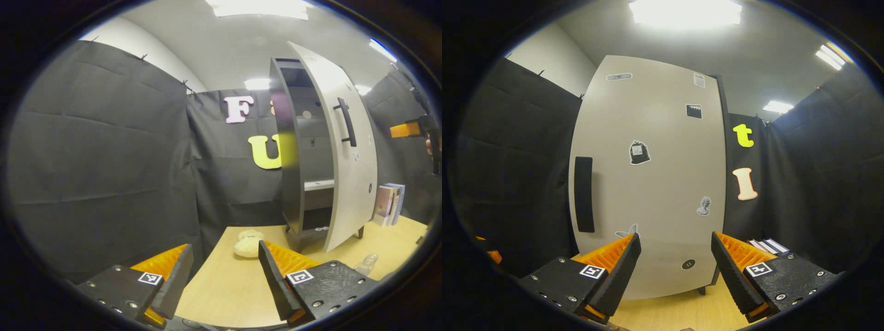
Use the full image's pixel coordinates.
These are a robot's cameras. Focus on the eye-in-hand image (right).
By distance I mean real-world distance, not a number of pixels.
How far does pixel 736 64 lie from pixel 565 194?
8.852 feet

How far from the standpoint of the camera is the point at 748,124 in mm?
1245

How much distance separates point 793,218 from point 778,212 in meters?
0.153

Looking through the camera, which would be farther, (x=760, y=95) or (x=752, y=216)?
(x=760, y=95)

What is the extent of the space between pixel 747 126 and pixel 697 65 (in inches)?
56.92

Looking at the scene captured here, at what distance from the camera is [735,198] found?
99.5 cm

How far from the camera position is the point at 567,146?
2.952ft

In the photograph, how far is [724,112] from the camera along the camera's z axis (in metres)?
0.364

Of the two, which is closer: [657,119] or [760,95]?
[657,119]

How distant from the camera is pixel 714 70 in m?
1.789

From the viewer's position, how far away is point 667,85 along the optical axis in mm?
320

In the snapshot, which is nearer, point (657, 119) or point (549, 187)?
point (657, 119)

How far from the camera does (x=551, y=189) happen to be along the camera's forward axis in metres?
0.762

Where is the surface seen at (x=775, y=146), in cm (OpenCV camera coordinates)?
(97.7, -20.2, 100.2)

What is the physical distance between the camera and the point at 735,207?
3.174 feet

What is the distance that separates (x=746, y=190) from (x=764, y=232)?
43.8 centimetres

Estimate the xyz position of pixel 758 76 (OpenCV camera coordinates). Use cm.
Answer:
(152.2, -170.1, 163.3)
